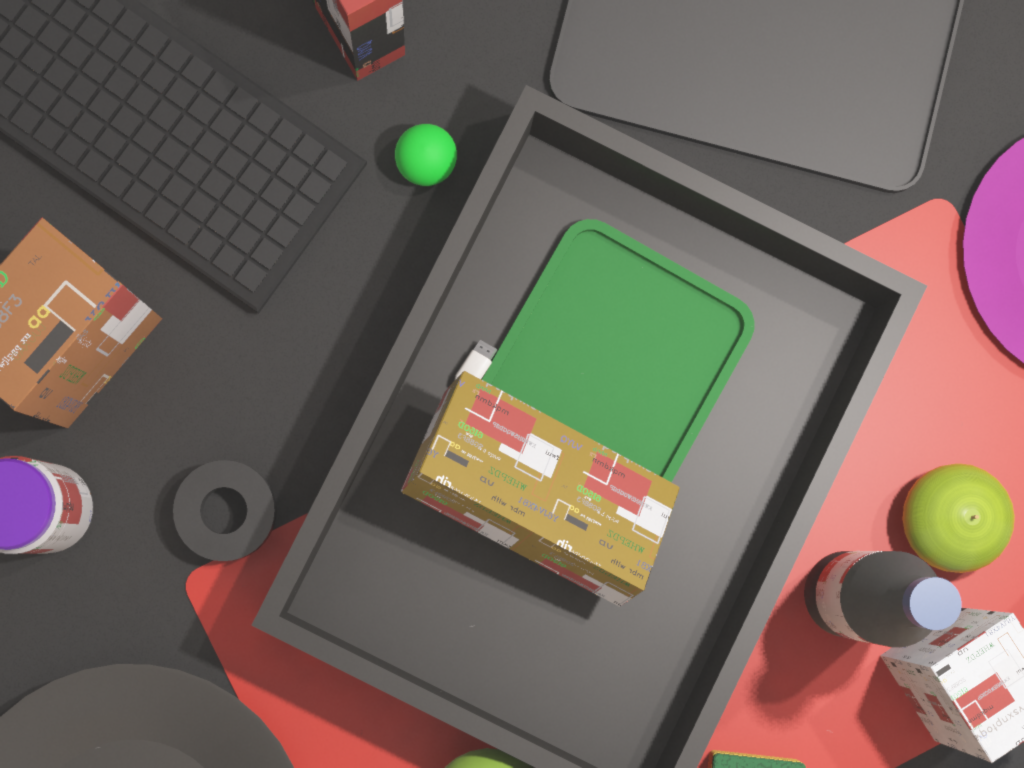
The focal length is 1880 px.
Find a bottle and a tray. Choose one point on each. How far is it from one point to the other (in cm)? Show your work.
Bottle: at (879, 597), depth ≈ 113.7 cm
Tray: at (623, 346), depth ≈ 131.0 cm
Offset in the image plane ≈ 21.3 cm
Depth offset = 131.0 − 113.7 = 17.3 cm
Distance = √(offset in the image plane² + depth offset²) = √(21.3² + 17.3²) = 27.4 cm
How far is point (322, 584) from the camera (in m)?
1.290
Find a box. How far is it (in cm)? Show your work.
Pixel: (542, 489)
Edge pixels: (428, 429), (657, 549)
Size in pixels = √((657 − 428)² + (549 − 429)²) = 259 px
True size ≈ 17.1 cm
Distance = focal length × true size / size in pixels = 1880 × 17.1 / 259 = 124.1 cm
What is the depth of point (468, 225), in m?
1.243
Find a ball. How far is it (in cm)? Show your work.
Pixel: (425, 154)
Edge pixels: (395, 155), (456, 155)
Size in pixels = 456 − 395 = 61 px
True size ≈ 4.2 cm
Distance = focal length × true size / size in pixels = 1880 × 4.2 / 61 = 129.4 cm
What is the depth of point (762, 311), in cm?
132.0
